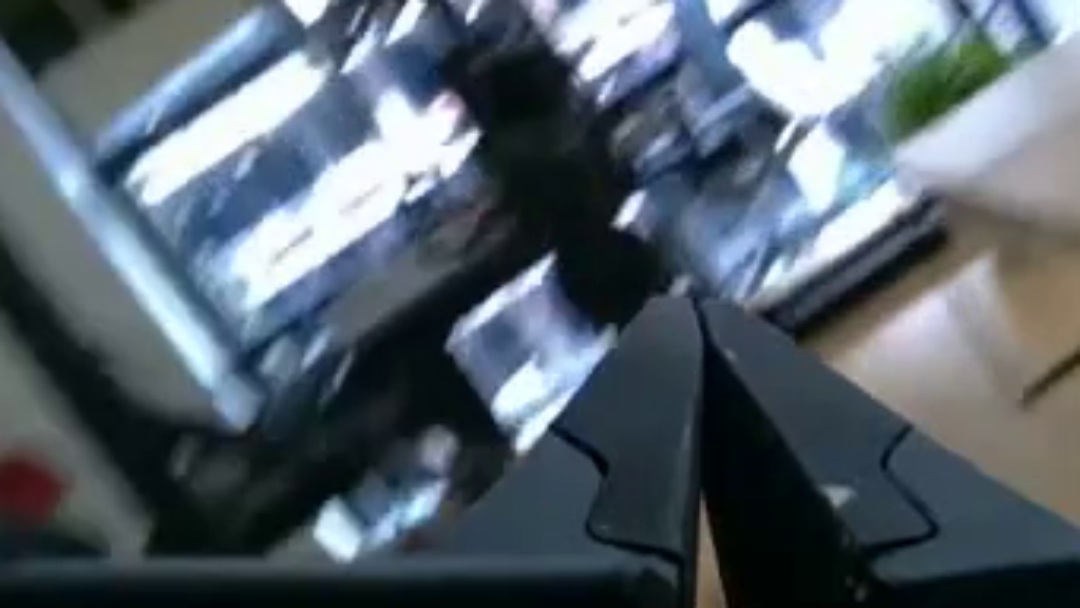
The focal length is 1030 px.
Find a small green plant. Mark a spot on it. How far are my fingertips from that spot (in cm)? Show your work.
Where the fingertips would meet: at (711, 333), depth ≈ 10.9 cm
Small green plant: at (954, 68), depth ≈ 67.0 cm
Forward = object depth - fingertip depth = 67.0 - 10.9 = 56.1 cm
Right of the fingertips ≈ 21.4 cm
Down from the fingertips ≈ -7.8 cm
Total distance = √(forward² + right² + down²) = √(56.1² + 21.4² + (-7.8)²) = 60.5 cm
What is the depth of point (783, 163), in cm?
371.4
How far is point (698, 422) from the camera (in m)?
0.08
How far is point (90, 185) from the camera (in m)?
3.68
